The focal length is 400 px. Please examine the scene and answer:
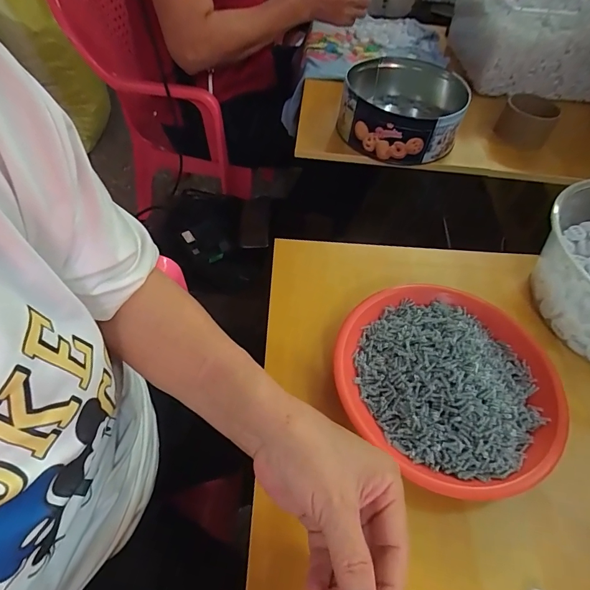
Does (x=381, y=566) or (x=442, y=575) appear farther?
(x=442, y=575)

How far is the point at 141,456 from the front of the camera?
38.8 centimetres

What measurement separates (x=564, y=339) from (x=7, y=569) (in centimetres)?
48.3

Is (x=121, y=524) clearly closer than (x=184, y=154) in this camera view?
Yes

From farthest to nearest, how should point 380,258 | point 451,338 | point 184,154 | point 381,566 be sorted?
point 184,154
point 380,258
point 451,338
point 381,566

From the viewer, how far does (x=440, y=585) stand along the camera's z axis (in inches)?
10.79

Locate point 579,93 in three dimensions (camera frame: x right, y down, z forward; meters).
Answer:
(0.554, -0.393, 0.771)

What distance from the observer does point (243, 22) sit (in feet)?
2.373

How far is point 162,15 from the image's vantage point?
28.23 inches

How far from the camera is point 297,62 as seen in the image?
105.7cm

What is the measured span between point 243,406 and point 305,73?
29.72 inches

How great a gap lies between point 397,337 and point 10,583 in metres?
0.316

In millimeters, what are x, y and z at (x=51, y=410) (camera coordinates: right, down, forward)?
(-140, 66, 228)

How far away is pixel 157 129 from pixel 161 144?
3.9 centimetres

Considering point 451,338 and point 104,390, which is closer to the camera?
point 104,390

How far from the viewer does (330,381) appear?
0.358 m

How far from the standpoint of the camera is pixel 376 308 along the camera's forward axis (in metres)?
0.390

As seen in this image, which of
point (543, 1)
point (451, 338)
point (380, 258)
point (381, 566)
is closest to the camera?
point (381, 566)

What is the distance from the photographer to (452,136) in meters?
0.606

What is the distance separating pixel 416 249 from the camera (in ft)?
1.578

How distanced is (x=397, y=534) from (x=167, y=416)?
0.343 meters

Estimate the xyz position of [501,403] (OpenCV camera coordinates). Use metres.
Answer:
(0.170, 0.089, 0.326)

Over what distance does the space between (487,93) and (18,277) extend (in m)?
0.871
